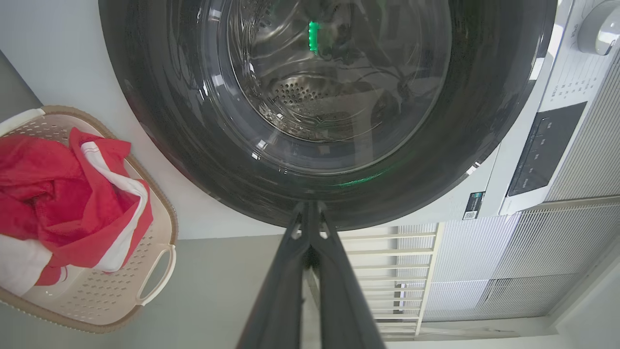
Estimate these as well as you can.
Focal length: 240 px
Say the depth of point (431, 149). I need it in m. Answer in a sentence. The range from the camera to point (431, 149) is 0.304 m.
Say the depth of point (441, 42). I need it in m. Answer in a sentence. The range from the camera to point (441, 42) is 0.254 m.
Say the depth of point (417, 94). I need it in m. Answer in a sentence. The range from the camera to point (417, 94) is 0.291 m.
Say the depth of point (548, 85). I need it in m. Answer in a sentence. The range from the camera to point (548, 85) is 0.273 m.
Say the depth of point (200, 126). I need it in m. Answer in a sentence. The range from the camera to point (200, 126) is 0.308 m.
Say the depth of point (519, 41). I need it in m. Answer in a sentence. The range from the camera to point (519, 41) is 0.218 m.
